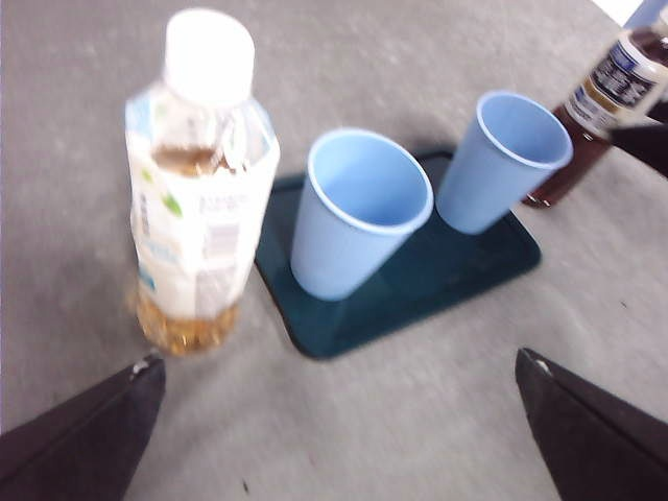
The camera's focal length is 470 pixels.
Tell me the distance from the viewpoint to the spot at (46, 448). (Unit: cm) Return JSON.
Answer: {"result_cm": 8.0}
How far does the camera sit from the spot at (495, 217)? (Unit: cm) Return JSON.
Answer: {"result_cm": 43.6}
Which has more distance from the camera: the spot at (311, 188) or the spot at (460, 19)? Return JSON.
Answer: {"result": "spot at (460, 19)"}
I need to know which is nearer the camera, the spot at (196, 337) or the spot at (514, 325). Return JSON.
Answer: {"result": "spot at (196, 337)"}
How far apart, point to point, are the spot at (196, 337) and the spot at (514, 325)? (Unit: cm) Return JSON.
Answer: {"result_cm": 26.8}
